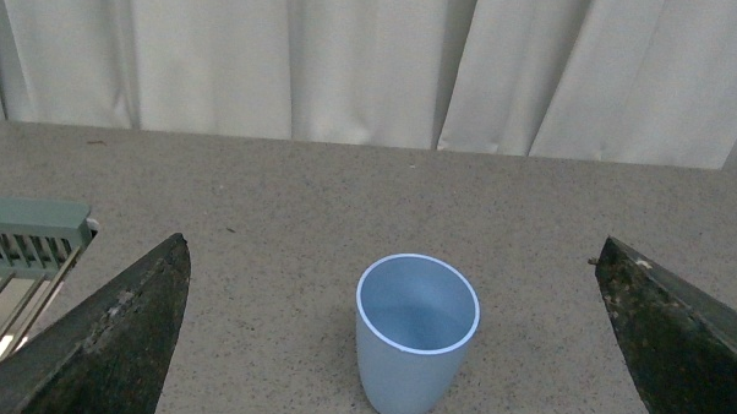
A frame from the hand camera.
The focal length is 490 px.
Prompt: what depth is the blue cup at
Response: About 371 millimeters.

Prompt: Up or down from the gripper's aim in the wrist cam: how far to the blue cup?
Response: Just 218 millimeters down.

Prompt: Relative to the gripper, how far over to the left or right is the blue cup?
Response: Just about 46 millimeters to the right.

